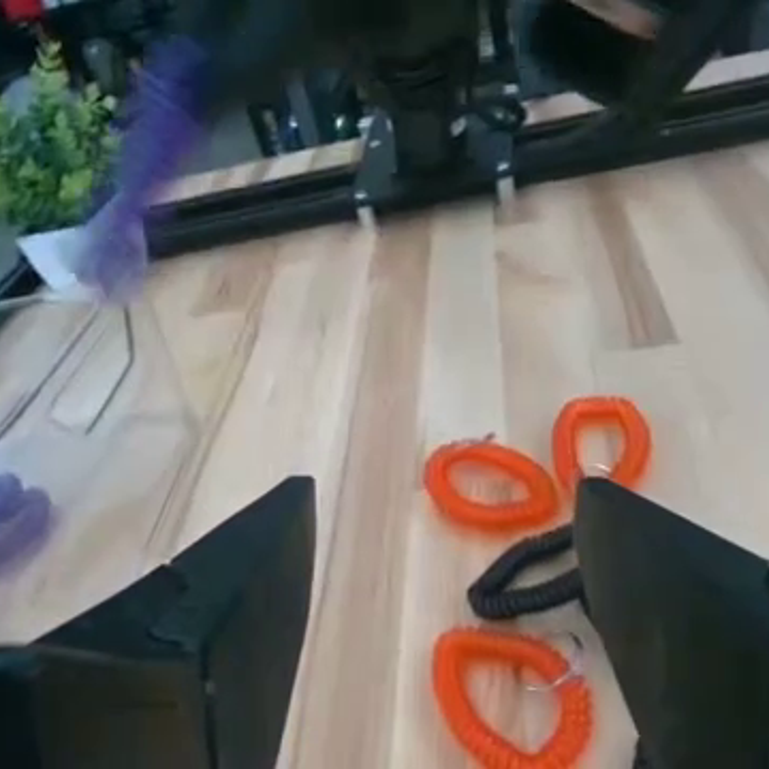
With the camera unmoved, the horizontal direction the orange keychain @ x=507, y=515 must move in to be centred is left.
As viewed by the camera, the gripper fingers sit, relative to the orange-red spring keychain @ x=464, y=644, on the left.
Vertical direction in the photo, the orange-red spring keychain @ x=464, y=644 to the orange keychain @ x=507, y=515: up.
